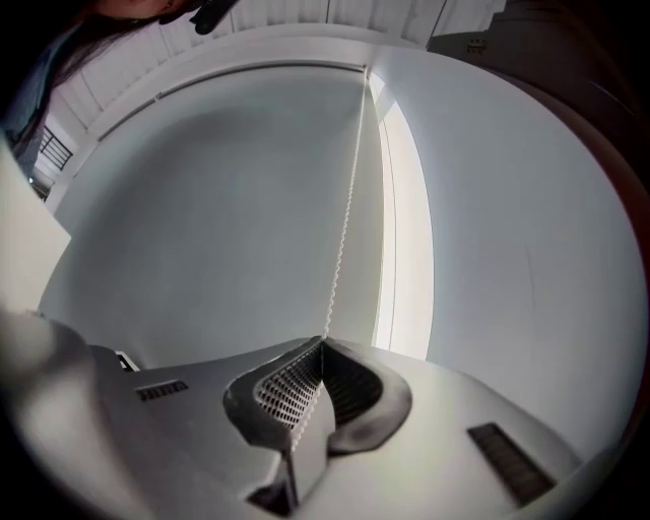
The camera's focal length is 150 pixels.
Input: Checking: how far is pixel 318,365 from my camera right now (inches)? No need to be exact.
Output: Around 4 inches.
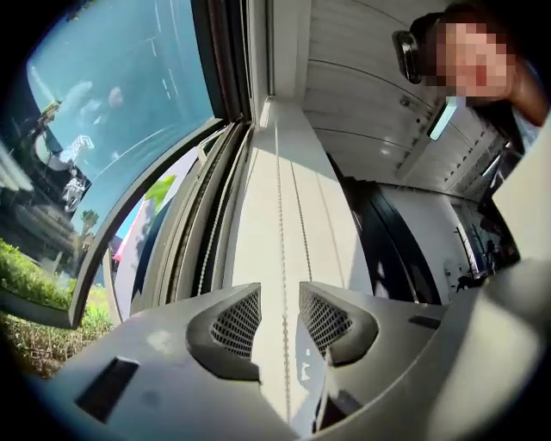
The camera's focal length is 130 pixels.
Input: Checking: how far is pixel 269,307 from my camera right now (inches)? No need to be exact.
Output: Around 7 inches.
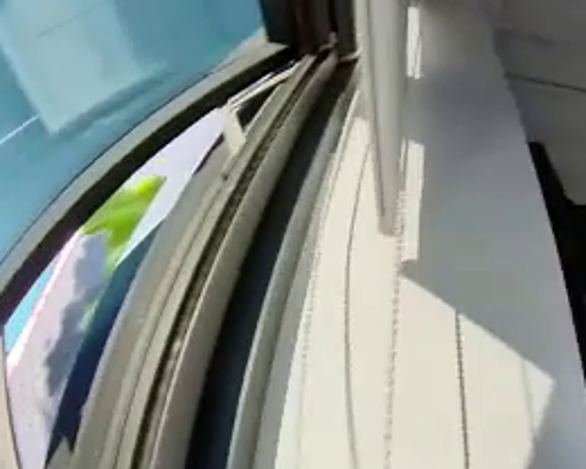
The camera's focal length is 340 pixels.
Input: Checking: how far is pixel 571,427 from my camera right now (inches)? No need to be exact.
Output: Around 6 inches.
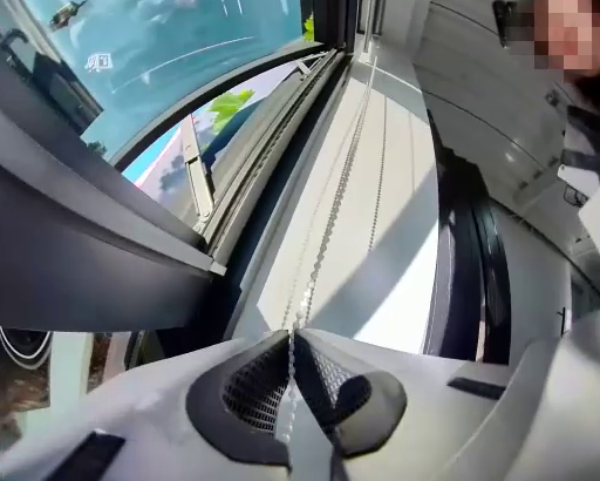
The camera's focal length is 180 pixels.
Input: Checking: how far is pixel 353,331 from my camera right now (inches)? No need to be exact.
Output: Around 8 inches.
